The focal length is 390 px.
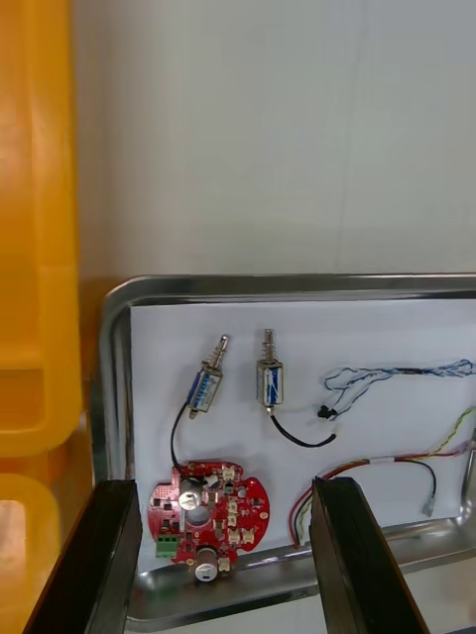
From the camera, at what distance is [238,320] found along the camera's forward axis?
269mm

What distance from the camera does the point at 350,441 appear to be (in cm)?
31.7

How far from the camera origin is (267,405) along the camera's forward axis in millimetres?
274

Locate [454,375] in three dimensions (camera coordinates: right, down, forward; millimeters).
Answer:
(194, 59, 331)

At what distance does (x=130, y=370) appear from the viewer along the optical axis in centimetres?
25.4

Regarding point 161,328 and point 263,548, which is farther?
point 263,548

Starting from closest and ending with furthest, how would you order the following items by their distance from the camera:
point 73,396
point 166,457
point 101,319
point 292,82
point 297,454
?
1. point 73,396
2. point 101,319
3. point 292,82
4. point 166,457
5. point 297,454

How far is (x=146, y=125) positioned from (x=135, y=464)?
22.3 centimetres

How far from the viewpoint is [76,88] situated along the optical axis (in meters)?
0.216

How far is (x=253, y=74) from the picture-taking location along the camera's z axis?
238 mm

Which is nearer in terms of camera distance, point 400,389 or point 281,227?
point 281,227

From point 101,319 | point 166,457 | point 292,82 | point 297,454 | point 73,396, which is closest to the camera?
point 73,396

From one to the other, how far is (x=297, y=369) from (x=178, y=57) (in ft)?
0.712

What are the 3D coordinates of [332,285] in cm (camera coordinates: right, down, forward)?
(6.7, -1.4, 25.1)

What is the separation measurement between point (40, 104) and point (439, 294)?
0.295 metres

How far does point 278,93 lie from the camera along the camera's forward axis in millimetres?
244

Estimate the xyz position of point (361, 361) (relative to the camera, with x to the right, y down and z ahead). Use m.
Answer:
(0.103, 0.042, 0.303)

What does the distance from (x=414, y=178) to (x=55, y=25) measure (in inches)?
9.53

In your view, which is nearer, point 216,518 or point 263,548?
point 216,518

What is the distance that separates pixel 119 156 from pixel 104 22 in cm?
7.0

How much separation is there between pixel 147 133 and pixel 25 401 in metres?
0.166

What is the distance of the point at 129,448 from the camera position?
26.7 centimetres

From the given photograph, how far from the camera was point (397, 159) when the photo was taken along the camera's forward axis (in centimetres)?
27.5
